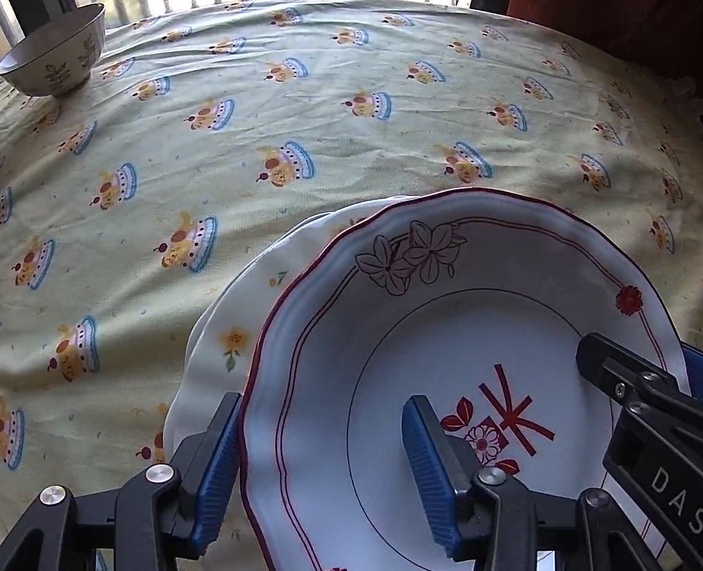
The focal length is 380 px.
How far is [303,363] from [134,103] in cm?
26.7

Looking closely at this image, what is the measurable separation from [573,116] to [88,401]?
0.425m

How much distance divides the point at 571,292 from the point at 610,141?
0.239m

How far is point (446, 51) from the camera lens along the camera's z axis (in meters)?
0.306

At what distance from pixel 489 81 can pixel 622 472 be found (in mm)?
323

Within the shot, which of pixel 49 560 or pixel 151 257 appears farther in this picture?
pixel 151 257

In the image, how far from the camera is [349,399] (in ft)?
0.413

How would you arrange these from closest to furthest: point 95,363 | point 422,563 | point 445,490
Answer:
point 445,490, point 422,563, point 95,363

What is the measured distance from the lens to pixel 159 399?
15.5 centimetres

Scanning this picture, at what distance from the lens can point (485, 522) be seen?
6.6 centimetres

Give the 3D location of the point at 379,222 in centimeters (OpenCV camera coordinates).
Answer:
(1.0, -2.2, 13.3)

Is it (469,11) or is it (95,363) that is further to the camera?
(469,11)

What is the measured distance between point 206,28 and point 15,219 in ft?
0.866

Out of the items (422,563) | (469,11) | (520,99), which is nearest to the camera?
(422,563)

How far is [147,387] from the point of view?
156mm

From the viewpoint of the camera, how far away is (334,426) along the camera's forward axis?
4.73 inches

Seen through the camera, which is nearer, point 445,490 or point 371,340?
point 445,490

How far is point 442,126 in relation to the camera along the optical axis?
0.250 metres

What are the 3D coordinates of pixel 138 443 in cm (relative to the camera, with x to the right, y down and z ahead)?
(-9.9, 7.4, 14.4)

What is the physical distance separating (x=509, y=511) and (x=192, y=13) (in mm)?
497

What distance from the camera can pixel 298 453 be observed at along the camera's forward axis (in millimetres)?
109

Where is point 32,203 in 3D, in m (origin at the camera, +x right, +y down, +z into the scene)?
(-0.230, -0.065, 0.197)

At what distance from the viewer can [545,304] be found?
0.143m
